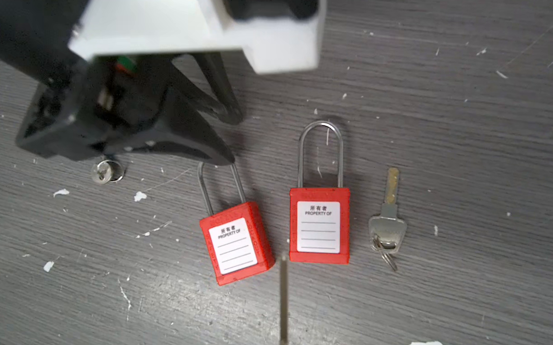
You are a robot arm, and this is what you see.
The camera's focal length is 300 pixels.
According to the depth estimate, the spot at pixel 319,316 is 20.4 cm from the camera.
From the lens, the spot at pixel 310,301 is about 20.6 cm away.
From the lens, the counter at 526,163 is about 18.3 cm away.
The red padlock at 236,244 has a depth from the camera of 20.2 cm.
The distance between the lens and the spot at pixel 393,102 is 20.4 cm.
